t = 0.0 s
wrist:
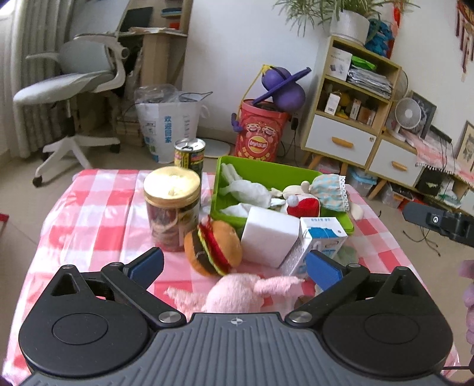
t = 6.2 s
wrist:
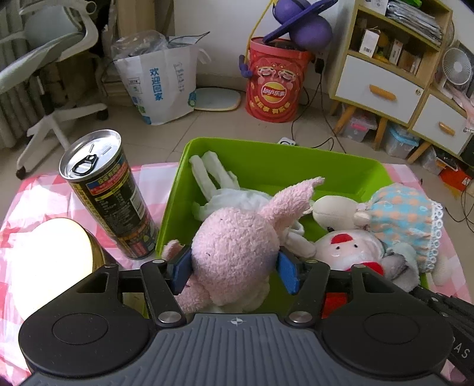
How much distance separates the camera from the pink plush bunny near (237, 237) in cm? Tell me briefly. Close to 12.7 centimetres.
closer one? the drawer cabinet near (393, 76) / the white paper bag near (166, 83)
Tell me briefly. the drawer cabinet
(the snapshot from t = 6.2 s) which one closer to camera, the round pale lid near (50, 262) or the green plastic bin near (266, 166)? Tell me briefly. the round pale lid
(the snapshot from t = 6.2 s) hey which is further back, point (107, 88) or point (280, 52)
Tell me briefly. Point (107, 88), by depth.
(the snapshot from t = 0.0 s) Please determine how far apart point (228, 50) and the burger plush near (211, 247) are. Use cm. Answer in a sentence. They're about 124.7 centimetres apart.
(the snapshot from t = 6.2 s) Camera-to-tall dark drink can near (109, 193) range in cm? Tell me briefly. Looks like 14.1 centimetres.
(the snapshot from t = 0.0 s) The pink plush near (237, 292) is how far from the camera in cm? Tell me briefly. Around 23.8 centimetres.
